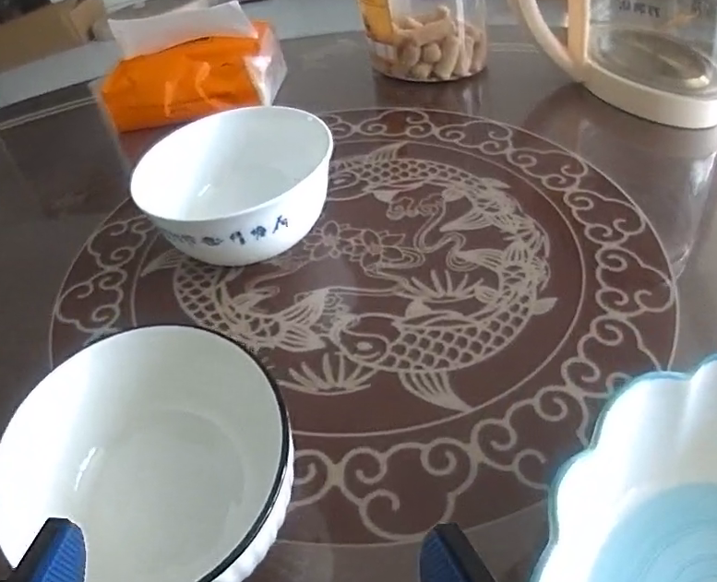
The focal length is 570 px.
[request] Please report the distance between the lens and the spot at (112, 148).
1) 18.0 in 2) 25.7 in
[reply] 1)
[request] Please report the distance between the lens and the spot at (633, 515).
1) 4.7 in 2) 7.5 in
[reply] 2)
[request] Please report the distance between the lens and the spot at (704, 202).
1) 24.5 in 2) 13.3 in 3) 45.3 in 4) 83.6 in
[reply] 2)
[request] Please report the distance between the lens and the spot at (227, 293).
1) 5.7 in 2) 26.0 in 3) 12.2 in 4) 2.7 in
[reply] 3)
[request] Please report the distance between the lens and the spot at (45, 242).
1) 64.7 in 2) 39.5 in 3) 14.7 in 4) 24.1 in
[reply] 3)
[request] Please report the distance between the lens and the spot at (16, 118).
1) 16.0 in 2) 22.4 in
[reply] 2)
